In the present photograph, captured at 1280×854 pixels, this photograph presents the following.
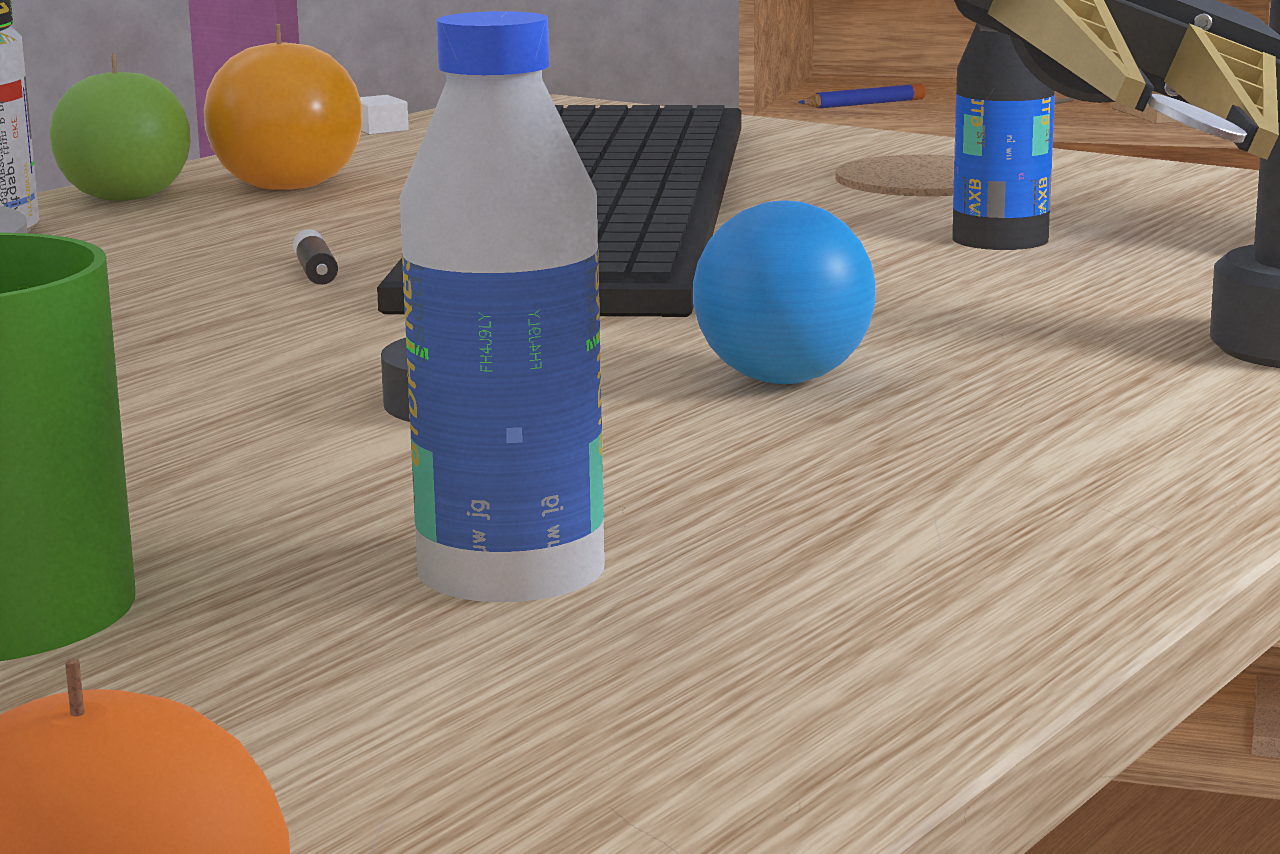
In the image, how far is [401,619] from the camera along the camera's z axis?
61.9cm

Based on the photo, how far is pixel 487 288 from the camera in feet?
1.978

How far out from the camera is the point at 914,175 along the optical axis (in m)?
1.179

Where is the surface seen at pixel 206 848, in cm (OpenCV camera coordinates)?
(-7.5, 7.3, 39.2)

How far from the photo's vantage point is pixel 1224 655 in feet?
2.076

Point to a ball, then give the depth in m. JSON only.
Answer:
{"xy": [784, 292], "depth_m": 0.792}

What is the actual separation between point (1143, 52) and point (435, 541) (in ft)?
0.768

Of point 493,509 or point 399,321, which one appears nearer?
point 493,509

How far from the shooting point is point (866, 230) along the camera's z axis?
107.4 centimetres

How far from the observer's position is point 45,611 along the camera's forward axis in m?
0.598

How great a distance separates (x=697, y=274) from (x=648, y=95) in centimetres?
316.2

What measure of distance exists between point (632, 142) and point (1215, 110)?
27.60 inches

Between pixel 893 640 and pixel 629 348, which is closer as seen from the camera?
pixel 893 640

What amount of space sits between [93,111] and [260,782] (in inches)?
30.57

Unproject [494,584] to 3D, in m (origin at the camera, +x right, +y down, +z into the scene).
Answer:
(-0.041, 0.044, 0.629)

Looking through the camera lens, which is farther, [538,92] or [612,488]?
[612,488]

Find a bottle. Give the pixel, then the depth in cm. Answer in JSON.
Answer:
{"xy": [1001, 148], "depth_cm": 101.7}

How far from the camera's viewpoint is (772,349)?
2.626 feet

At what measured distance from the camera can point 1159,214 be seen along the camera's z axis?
1.098 meters
